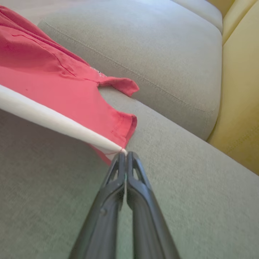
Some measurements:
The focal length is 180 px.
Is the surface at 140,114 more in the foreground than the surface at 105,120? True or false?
false
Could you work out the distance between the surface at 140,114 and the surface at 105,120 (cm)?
8.0 centimeters
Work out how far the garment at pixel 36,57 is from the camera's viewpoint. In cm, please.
24.0 centimeters
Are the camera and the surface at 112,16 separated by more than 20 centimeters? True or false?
true
